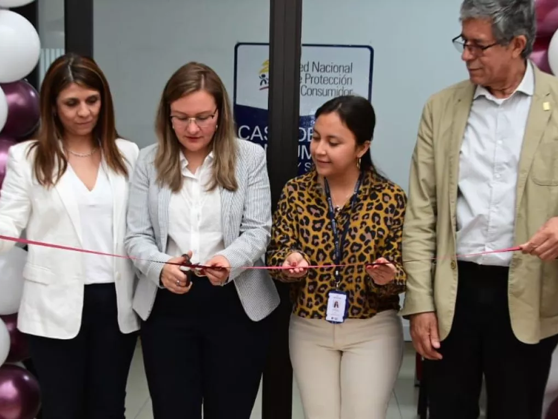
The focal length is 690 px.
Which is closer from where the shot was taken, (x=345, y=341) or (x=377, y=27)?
(x=345, y=341)

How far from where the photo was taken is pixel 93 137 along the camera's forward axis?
2210 mm

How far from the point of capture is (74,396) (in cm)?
208

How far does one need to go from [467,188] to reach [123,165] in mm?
1051

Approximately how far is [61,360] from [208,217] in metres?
0.63

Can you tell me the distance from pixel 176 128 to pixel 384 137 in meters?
2.77

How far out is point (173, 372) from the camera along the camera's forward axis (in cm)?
205

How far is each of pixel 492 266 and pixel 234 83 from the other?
293 centimetres

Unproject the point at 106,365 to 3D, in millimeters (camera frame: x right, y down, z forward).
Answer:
(-532, 480, 2109)

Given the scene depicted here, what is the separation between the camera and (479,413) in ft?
6.76

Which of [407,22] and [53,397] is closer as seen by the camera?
[53,397]

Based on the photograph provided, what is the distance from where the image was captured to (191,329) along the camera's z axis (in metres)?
2.06

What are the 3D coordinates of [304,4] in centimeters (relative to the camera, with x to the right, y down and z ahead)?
(16, -133, 447)

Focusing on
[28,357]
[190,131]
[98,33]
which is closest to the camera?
[190,131]

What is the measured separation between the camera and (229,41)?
4.54 meters

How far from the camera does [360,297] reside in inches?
80.6

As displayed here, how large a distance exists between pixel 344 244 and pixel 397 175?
2701 millimetres

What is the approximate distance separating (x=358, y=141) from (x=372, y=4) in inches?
107

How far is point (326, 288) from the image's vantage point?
6.76ft

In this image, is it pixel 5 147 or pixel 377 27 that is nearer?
pixel 5 147

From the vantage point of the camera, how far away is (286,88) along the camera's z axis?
2.58 meters

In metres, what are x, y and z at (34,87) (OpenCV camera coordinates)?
(-0.98, -0.49, 2.73)

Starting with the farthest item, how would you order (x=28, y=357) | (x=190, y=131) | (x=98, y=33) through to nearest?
(x=98, y=33) > (x=28, y=357) > (x=190, y=131)
